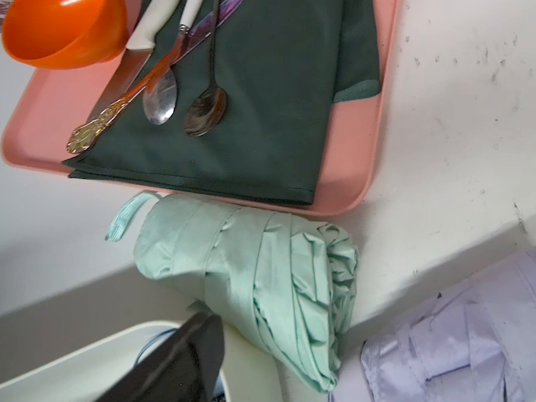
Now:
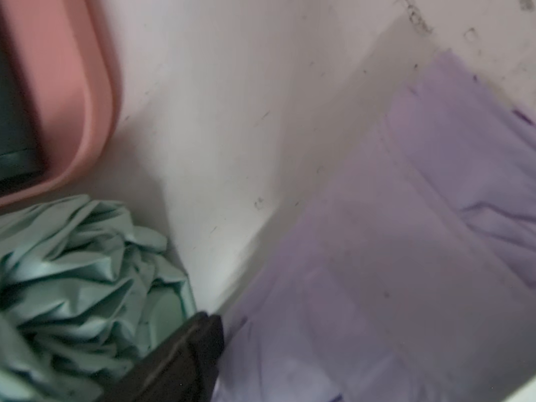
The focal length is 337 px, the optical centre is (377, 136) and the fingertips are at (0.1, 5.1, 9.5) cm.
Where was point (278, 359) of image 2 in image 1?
[443, 336]
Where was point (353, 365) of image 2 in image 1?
[479, 348]
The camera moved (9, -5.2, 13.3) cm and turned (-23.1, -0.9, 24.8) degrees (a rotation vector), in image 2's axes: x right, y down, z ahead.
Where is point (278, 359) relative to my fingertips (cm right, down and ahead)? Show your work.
Match in image 1: (443, 336)
Lens distortion: small
With the camera's turn undone = (443, 336) rotated by (23.1, 0.9, -24.8) degrees = (482, 145)
Disparity in y = 145 − 359 = -214 px
Pixels from centre = 145 − 136 = 9 px
Depth = (focal length × move down − pixels from centre × move ahead) ÷ disparity = (337 × (-5.2) − 9 × 13.3) ÷ (-214) = (-1752.4 − 119.7) ÷ (-214) = -1872.1 ÷ (-214) = 8.7 cm
Right of the camera ≈ -2.6 cm
Down from the camera ≈ 5.4 cm
Offset = (right, down, depth) − fingertips = (-2.6, 5.4, 8.7) − (0.1, 5.1, 9.5) = (-2.7, 0.3, -0.8) cm
Between the fingers? maybe
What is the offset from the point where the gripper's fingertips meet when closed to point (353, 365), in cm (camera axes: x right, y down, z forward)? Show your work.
Match in image 1: (479, 348)
Lens distortion: small
With the camera's turn undone = (479, 348) rotated by (23.1, 0.9, -24.8) degrees = (516, 141)
Disparity in y = 141 − 365 = -224 px
Pixels from centre = 141 − 136 = 5 px
Depth = (focal length × move down − pixels from centre × move ahead) ÷ disparity = (337 × (-5.2) − 5 × 13.3) ÷ (-224) = (-1752.4 − 66.5) ÷ (-224) = -1818.9 ÷ (-224) = 8.1 cm
Right of the camera ≈ -0.6 cm
Down from the camera ≈ 5.1 cm
Offset = (right, down, depth) − fingertips = (-0.6, 5.1, 8.1) − (0.1, 5.1, 9.5) = (-0.7, 0.0, -1.4) cm
Between the fingers? yes
